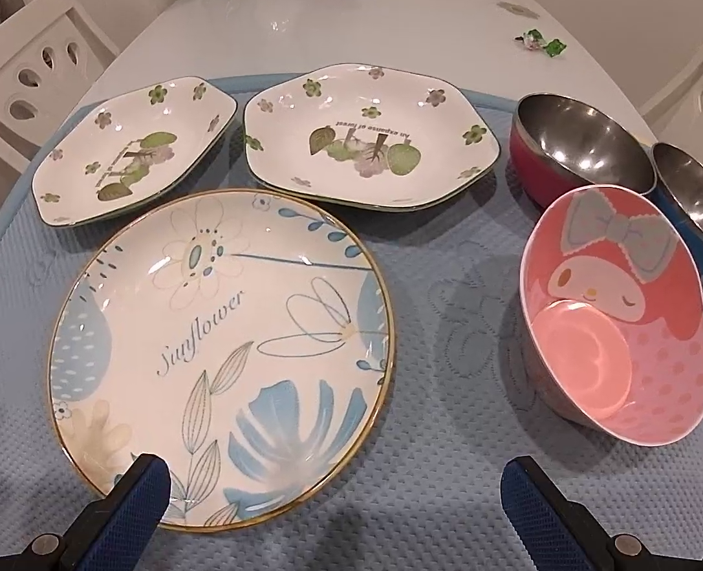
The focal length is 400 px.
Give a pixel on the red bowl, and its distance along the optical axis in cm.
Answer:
(573, 147), 27.0 cm

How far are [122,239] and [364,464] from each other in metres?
0.195

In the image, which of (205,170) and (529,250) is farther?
(205,170)

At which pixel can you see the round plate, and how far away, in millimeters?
(224, 354), 204 millimeters

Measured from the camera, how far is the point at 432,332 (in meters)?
0.221

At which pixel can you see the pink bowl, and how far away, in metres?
(618,328), 0.217 metres

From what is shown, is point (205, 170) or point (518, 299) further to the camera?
point (205, 170)

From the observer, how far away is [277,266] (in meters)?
0.233

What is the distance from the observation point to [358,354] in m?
0.198

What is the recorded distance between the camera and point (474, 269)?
0.243 meters

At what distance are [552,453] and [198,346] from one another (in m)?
0.206

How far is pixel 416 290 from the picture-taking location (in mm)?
234

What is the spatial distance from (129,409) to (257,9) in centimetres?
62.1

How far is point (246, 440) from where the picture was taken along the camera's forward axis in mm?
182

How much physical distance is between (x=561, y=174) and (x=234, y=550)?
286 mm

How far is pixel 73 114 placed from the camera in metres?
0.384

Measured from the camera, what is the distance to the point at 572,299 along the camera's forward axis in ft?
0.748

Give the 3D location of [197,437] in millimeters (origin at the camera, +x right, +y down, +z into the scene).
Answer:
(-78, 76, 180)

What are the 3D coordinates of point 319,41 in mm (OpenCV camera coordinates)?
(-34, -311, 433)

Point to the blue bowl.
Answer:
(702, 205)

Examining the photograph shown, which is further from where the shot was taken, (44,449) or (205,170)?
(205,170)
